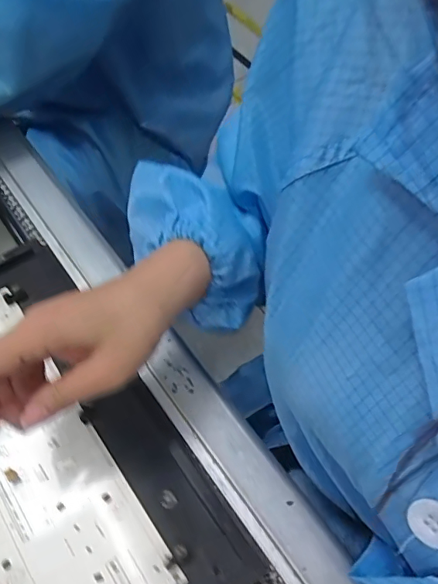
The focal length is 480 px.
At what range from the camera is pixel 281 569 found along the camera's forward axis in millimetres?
314

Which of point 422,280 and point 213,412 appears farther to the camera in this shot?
point 213,412

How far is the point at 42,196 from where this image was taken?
46.4cm

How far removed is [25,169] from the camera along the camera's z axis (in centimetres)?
48.7

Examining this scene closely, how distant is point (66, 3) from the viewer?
446 mm

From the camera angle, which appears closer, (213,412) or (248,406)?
(213,412)

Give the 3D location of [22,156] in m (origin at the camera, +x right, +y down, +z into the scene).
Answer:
(-0.206, -0.135, 0.501)

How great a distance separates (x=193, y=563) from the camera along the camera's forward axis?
31.4 centimetres

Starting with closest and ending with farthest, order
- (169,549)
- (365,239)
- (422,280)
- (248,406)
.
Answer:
(422,280) → (365,239) → (169,549) → (248,406)

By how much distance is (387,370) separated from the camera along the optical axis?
0.711 ft

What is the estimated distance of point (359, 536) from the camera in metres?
0.38

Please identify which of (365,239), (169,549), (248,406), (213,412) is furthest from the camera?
(248,406)

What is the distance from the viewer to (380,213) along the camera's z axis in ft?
0.71

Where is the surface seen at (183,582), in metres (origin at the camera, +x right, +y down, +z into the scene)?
(-0.025, 0.201, 0.307)

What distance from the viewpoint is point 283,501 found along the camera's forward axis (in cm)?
33.6

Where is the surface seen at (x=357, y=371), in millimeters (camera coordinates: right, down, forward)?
(62, 39, 226)

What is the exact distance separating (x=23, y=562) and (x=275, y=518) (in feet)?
0.59

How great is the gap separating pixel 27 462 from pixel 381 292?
27.9 cm

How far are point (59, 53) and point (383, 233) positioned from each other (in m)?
0.41

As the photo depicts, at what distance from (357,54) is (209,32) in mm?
589

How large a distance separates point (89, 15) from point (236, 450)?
41.9 centimetres

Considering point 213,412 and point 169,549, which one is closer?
point 169,549

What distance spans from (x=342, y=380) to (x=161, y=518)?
18.8 centimetres
